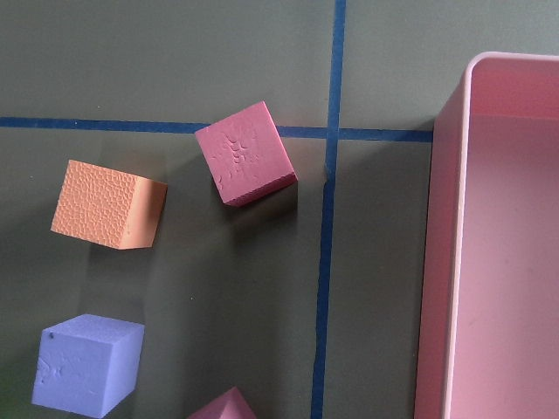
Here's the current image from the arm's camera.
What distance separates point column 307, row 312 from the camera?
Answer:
approximately 35.9 cm
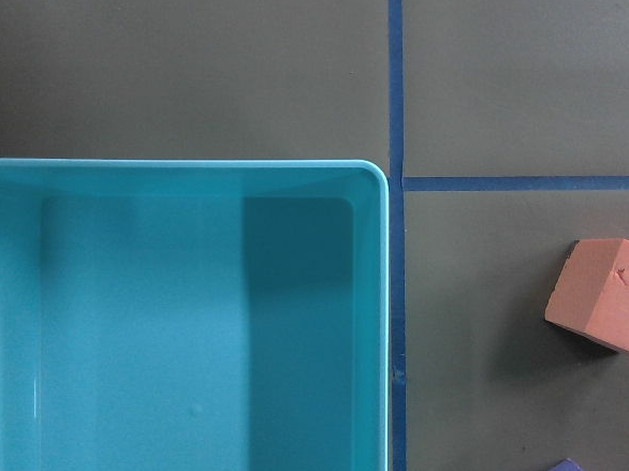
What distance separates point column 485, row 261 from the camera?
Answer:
approximately 35.3 cm
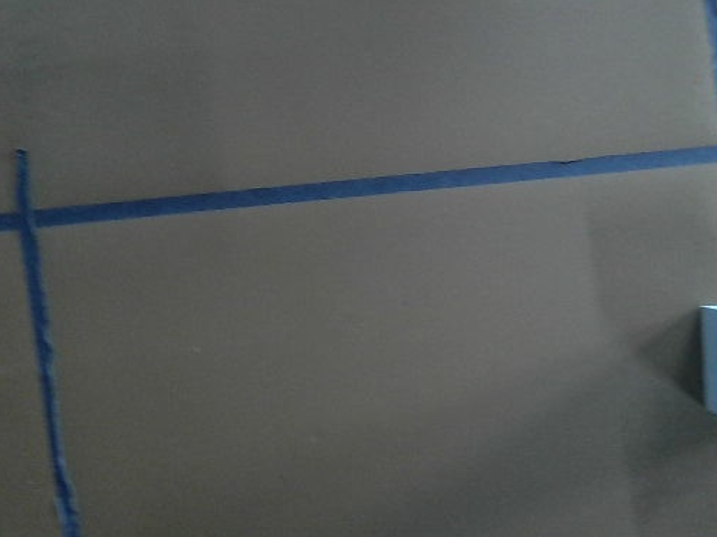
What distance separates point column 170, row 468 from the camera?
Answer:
approximately 37.5 cm
